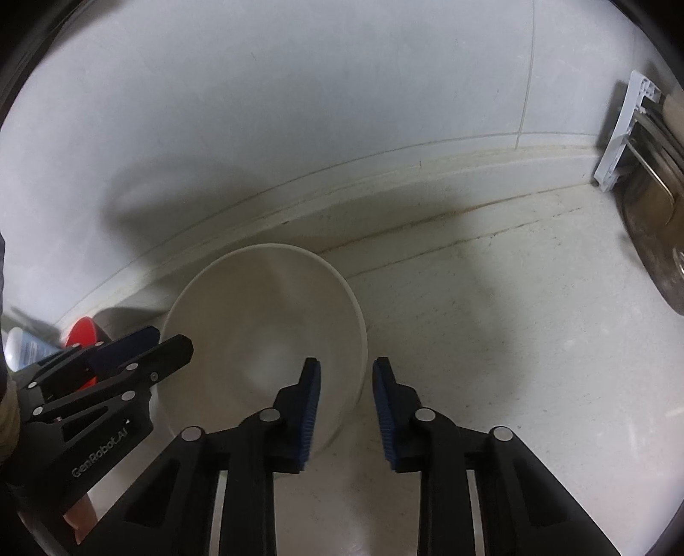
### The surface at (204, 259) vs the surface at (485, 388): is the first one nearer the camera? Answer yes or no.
No.

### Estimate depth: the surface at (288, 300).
About 14.8 cm.

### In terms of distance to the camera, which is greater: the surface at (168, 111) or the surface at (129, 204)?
The surface at (129, 204).

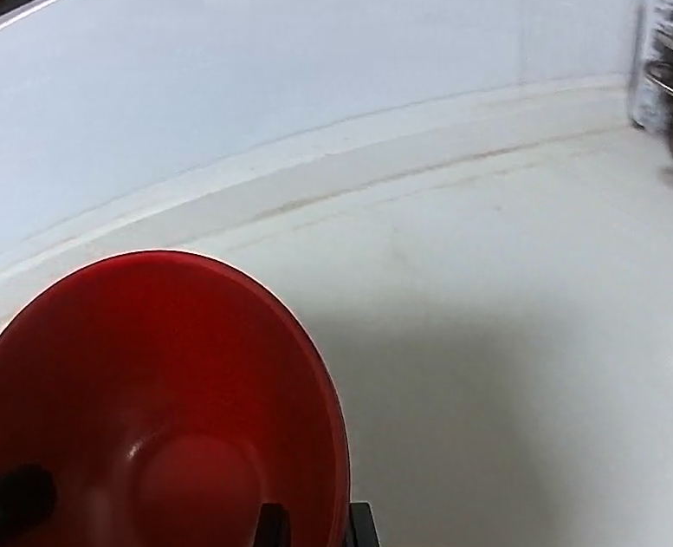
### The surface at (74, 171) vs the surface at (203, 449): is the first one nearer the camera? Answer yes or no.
No.

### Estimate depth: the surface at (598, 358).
About 31.6 cm.

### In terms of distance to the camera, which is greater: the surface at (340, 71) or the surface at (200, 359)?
The surface at (340, 71).

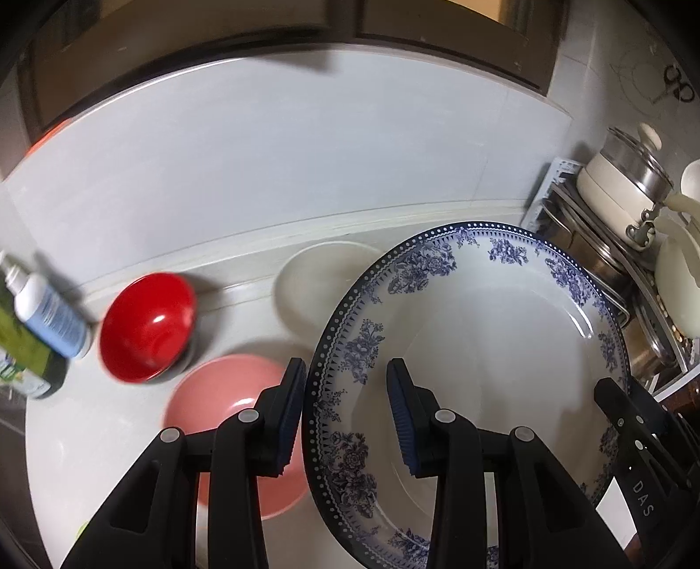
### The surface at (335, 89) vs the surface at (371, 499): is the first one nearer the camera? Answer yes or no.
No.

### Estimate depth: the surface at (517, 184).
About 35.0 cm.

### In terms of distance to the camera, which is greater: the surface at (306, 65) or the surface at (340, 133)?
The surface at (340, 133).

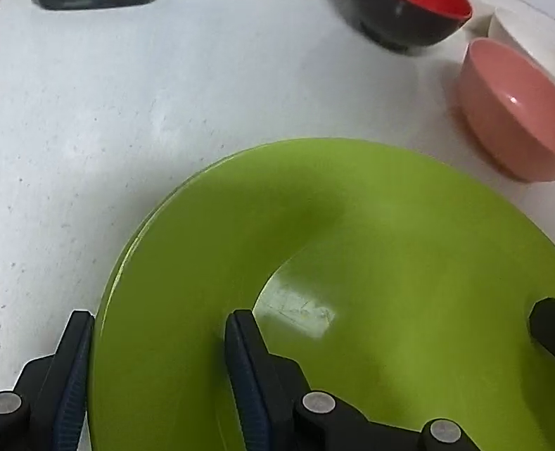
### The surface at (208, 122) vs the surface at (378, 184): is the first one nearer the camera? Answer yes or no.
No.

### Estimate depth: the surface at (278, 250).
About 15.8 cm.

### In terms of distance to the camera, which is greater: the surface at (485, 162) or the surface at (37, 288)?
The surface at (485, 162).

